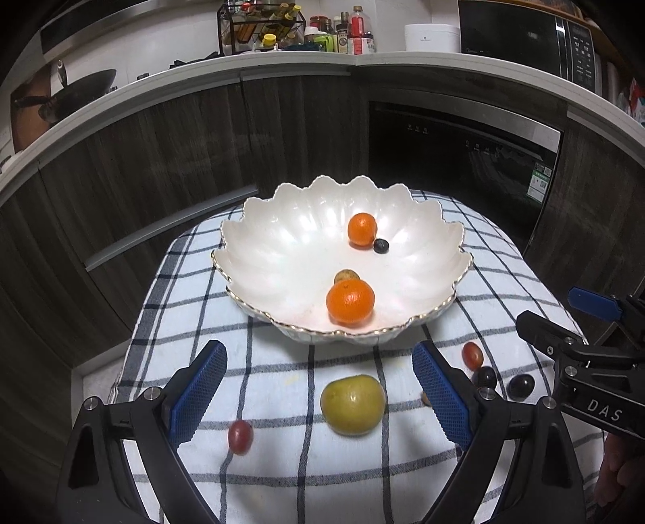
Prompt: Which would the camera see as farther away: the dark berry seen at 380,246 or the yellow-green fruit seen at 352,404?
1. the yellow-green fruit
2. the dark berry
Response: 2

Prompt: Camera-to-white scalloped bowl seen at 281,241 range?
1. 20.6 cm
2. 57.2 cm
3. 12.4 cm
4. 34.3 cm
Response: 4

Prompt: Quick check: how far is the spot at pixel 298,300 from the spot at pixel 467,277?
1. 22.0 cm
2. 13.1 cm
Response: 1

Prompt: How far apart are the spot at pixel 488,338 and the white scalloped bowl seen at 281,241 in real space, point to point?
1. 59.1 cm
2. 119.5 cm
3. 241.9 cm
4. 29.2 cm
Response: 4

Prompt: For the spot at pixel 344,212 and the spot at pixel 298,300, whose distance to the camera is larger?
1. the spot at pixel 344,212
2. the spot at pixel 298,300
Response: 1

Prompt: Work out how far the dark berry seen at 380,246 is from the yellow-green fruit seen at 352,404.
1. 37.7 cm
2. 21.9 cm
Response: 2

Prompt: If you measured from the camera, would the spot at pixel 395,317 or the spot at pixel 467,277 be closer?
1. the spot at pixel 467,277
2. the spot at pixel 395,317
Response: 2

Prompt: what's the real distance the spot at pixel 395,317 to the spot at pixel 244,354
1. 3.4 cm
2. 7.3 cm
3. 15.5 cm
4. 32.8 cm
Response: 3

